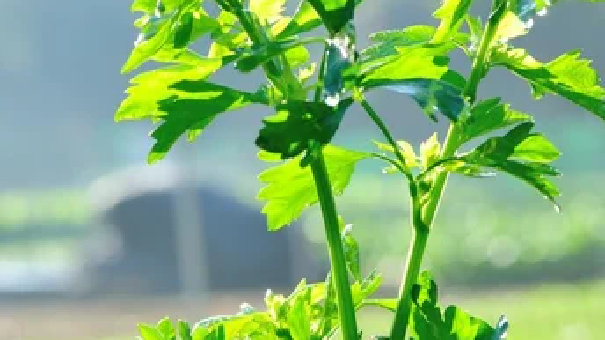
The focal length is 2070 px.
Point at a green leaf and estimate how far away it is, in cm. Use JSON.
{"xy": [180, 104], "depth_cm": 106.3}
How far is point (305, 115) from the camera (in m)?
0.982
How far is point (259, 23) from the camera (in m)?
1.057
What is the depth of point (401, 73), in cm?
103.7
